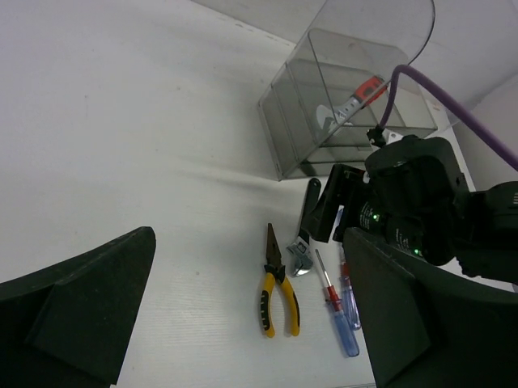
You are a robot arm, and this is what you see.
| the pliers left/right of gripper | right |
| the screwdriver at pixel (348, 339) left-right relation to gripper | right |
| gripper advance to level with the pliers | 12.4 cm |
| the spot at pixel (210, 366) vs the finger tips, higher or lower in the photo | lower |
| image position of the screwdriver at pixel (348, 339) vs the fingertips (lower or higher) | lower |
